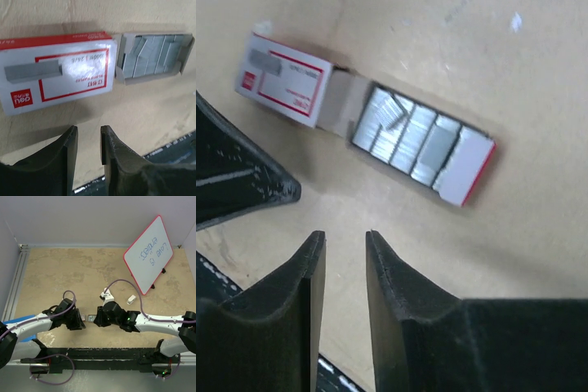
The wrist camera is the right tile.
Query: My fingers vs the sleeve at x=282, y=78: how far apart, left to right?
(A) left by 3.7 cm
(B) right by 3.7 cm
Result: (A) left by 3.7 cm
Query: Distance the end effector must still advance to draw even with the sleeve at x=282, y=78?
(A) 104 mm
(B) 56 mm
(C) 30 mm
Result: (A) 104 mm
